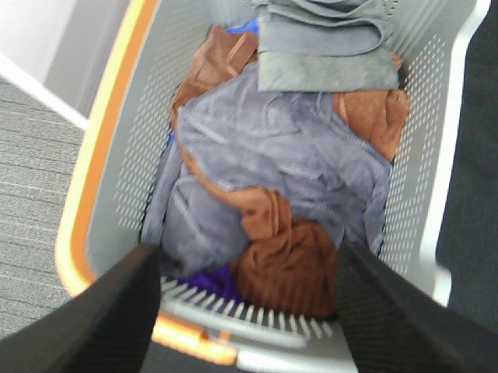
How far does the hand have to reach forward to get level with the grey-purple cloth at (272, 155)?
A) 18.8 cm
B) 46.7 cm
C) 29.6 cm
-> C) 29.6 cm
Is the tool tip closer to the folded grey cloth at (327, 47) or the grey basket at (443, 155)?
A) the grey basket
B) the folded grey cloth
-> A) the grey basket
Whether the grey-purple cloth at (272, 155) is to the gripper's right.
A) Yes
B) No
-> A) Yes
